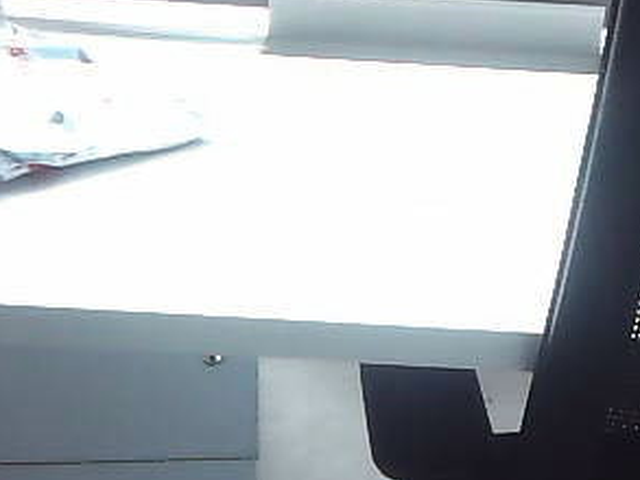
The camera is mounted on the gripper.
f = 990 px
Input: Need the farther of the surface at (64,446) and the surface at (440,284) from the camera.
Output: The surface at (64,446).
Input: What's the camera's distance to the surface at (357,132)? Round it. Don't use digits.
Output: Seventy-nine centimetres.
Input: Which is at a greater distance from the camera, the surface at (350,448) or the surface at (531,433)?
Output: The surface at (350,448).
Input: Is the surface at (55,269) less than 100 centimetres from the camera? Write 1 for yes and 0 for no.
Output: 1
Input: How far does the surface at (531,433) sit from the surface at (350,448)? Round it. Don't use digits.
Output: One hundred four centimetres.
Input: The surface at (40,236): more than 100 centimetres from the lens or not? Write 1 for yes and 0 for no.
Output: 0
